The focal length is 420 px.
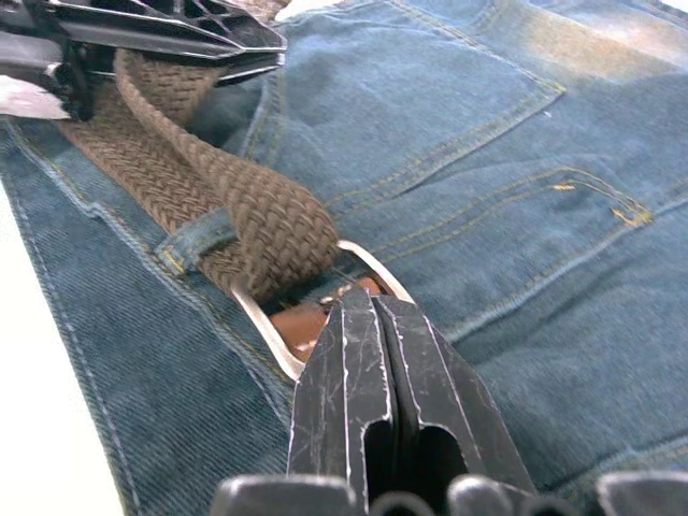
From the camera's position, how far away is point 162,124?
0.143 meters

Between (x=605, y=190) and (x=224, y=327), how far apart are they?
0.569ft

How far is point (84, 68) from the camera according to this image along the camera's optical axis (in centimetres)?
14.4

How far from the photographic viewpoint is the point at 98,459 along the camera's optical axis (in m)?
0.112

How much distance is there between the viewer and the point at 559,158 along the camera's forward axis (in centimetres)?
20.1

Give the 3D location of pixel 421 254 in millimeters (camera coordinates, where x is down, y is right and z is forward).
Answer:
(-3, 27, 150)

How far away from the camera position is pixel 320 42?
248 mm

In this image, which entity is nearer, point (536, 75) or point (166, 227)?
point (166, 227)

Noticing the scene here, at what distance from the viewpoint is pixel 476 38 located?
27.4 cm

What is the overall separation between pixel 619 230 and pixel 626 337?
0.178 ft

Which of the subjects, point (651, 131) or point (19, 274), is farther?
point (651, 131)

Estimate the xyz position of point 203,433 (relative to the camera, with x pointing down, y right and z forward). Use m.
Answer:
(0.044, -0.036, 0.108)

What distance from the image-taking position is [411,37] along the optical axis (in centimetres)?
26.6

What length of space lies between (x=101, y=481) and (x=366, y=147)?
155 millimetres

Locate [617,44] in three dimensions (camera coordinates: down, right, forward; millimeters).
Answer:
(-156, 193, 297)

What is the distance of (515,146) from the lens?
8.11 inches

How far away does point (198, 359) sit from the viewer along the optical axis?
4.77 inches

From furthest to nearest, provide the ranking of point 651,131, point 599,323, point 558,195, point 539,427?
point 651,131
point 558,195
point 599,323
point 539,427

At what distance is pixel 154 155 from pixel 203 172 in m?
0.042

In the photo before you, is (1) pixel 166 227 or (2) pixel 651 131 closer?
(1) pixel 166 227

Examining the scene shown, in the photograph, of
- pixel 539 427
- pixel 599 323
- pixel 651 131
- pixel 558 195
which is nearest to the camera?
pixel 539 427

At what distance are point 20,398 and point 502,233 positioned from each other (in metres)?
0.167

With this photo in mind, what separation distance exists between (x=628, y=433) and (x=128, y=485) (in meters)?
0.132
